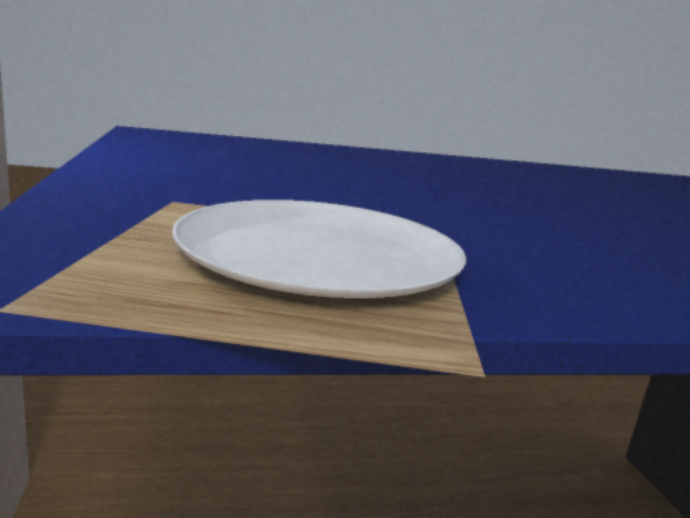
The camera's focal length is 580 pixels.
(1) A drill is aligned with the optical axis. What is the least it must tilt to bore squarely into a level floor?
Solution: 72 degrees
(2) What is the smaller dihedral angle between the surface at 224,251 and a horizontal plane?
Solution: 0 degrees
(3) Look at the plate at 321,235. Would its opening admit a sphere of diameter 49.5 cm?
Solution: No
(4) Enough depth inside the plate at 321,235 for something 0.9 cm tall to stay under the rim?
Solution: Yes
